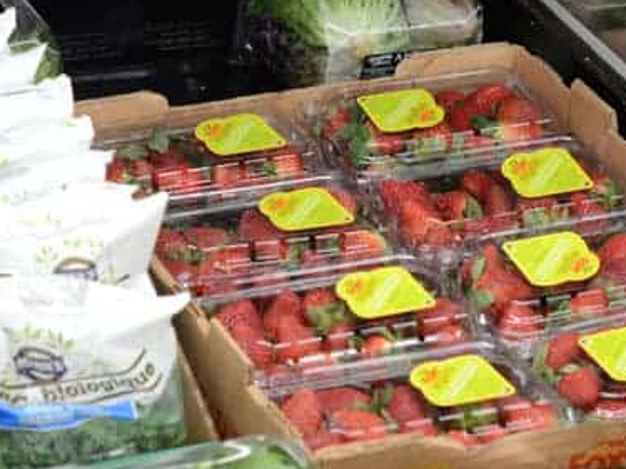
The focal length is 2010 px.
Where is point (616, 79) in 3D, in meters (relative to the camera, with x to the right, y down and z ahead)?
(0.38, -0.20, 2.54)

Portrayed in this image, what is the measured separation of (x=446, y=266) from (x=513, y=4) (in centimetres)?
57

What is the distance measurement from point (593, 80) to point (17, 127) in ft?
2.56

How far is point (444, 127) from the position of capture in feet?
8.29

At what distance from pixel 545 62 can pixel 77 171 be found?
763 mm

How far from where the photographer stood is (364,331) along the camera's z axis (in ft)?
7.08

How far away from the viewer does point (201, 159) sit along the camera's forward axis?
2451 millimetres

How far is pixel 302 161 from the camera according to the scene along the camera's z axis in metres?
2.47

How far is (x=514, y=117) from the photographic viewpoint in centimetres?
254

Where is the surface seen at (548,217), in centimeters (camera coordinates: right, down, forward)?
(28, -2, 238)

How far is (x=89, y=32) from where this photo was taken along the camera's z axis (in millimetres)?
2619

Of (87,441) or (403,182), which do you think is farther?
(403,182)

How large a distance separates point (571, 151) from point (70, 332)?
0.87 metres

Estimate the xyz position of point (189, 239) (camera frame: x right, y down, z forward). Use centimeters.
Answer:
(-14, 1, 232)

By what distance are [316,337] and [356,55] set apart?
2.03 ft

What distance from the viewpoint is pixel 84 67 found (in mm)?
2618

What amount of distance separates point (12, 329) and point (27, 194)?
27cm

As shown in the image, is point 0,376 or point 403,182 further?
point 403,182

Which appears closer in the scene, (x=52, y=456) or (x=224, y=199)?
(x=52, y=456)

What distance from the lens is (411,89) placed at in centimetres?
260

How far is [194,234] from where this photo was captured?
2324mm
